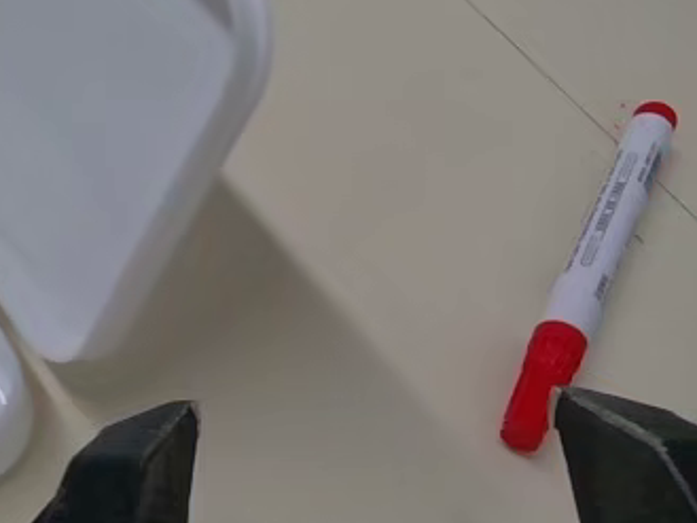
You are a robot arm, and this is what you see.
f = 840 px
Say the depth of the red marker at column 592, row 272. 8.8 in
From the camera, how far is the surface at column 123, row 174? 6.2 in
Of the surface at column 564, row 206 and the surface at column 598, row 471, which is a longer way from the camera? the surface at column 564, row 206
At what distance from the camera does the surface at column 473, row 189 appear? 9.7 in
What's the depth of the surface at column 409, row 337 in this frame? 8.2 in
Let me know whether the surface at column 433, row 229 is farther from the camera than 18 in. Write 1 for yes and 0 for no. 0
